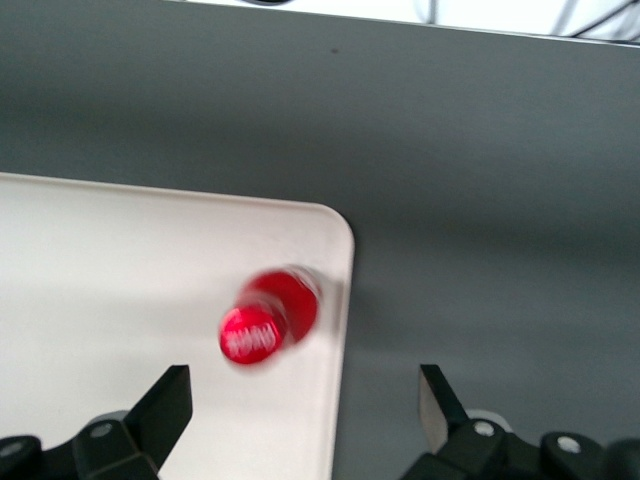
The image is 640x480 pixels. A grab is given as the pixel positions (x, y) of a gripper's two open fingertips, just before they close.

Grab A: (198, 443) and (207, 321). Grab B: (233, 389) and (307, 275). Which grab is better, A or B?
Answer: B

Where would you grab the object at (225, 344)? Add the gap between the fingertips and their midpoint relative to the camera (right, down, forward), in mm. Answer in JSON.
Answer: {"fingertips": [[229, 284], [314, 346]], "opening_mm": 64, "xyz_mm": [-32, 46, 236]}

